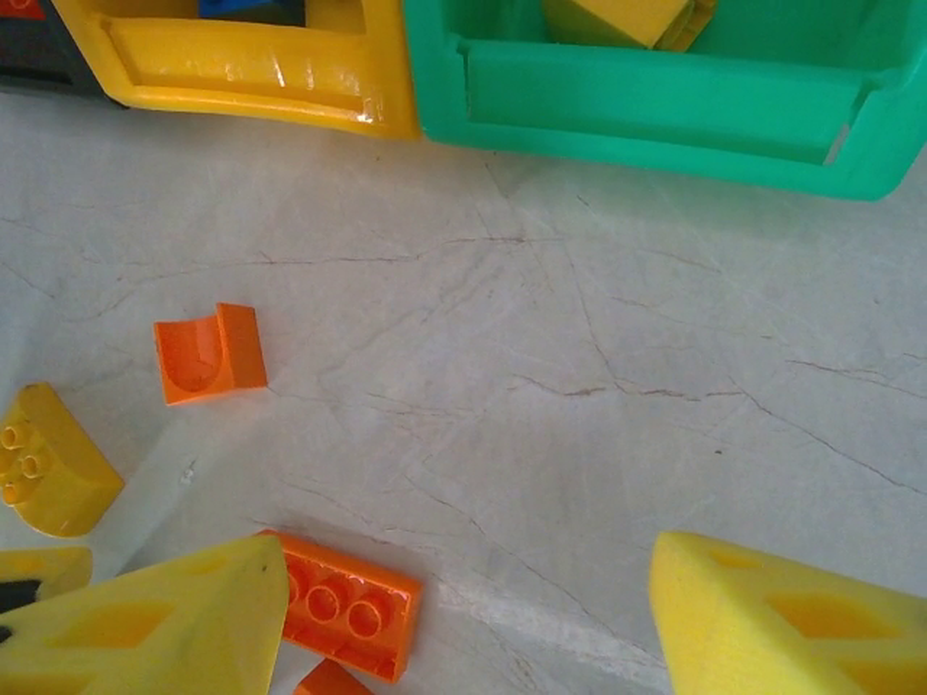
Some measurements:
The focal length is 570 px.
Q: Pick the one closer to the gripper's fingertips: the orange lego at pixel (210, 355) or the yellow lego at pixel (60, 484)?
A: the orange lego
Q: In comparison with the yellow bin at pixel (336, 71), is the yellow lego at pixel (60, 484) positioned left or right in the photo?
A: left
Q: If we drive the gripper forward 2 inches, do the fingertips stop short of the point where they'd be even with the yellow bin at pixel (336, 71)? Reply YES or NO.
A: YES
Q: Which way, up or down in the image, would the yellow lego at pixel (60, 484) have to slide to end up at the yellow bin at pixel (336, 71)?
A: up
